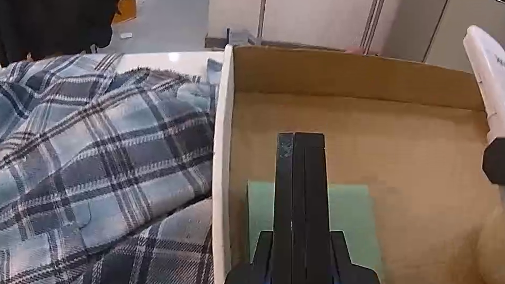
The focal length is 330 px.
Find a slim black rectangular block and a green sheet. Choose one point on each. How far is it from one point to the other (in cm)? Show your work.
Slim black rectangular block: pixel (302, 201), depth ~ 10.8 cm
Green sheet: pixel (357, 217), depth ~ 17.5 cm
Difference across the image ~ 3.6 cm
Depth difference = 17.5 - 10.8 = 6.7 cm
Distance = sqrt(difference across the image**2 + depth difference**2) = sqrt(3.6**2 + 6.7**2) = 7.6 cm
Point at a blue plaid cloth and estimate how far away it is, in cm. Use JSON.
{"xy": [61, 159], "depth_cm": 15.6}
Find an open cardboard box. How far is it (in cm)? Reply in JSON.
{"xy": [220, 143], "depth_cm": 14.9}
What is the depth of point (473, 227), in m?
0.19
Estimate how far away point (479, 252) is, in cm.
17.8
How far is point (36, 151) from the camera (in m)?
0.16
